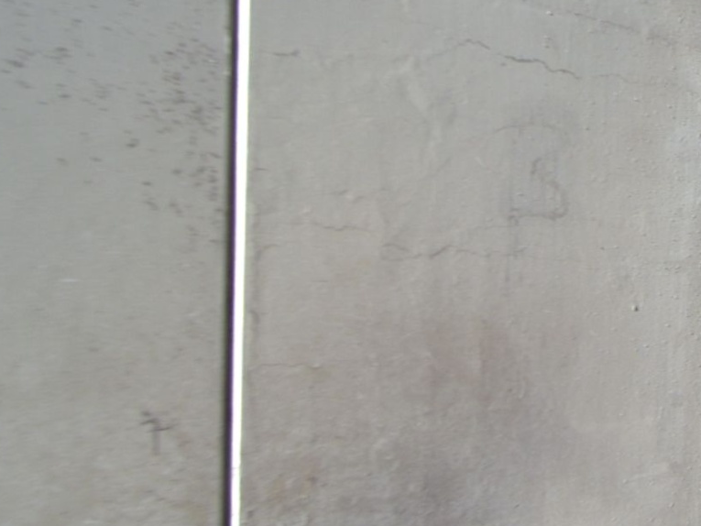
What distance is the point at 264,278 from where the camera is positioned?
1.90 metres

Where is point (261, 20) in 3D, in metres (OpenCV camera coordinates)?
(-0.17, -0.47, 1.91)

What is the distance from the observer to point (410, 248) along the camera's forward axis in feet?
6.83

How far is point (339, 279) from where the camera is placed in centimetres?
201

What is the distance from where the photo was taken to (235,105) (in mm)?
1781

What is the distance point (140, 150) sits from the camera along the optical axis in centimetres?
175

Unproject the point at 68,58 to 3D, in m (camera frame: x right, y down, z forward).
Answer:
(-0.49, -0.35, 1.72)

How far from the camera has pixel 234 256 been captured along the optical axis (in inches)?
70.8

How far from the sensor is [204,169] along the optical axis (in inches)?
70.1

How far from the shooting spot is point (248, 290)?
6.19 ft

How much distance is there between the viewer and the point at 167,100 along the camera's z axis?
1.73 meters
